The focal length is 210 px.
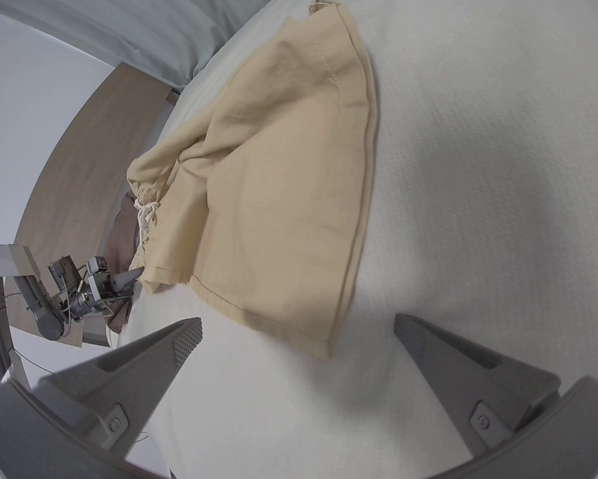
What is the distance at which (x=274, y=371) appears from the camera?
0.328ft

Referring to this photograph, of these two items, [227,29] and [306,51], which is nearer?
[306,51]

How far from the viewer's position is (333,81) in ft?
0.353

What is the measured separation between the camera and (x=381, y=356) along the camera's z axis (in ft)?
0.230

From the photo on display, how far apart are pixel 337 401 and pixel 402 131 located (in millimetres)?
121

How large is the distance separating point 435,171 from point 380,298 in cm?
5.4

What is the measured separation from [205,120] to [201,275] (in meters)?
0.152

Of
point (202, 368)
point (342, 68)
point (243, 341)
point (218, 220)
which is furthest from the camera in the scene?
point (218, 220)

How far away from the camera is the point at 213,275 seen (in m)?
0.161

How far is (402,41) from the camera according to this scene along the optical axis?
0.293 ft

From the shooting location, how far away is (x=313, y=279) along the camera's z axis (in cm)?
10.0

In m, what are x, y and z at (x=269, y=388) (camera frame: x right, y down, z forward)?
(-0.015, 0.079, 0.099)

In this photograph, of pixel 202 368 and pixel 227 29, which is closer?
pixel 202 368

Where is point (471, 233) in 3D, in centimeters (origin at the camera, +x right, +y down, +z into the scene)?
(5.8, 0.0, 5.9)

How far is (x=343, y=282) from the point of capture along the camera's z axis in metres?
0.089

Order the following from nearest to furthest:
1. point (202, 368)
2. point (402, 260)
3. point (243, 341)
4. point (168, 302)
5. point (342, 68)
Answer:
point (402, 260) < point (342, 68) < point (243, 341) < point (202, 368) < point (168, 302)

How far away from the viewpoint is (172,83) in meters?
0.976

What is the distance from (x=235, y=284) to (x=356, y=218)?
0.092m

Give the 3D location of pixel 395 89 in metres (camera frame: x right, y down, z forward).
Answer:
(0.052, -0.079, 0.089)

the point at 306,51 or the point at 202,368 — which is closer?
the point at 306,51

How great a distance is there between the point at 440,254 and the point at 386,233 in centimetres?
2.2

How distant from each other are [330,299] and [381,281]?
0.024 m

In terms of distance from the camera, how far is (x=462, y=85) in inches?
2.55
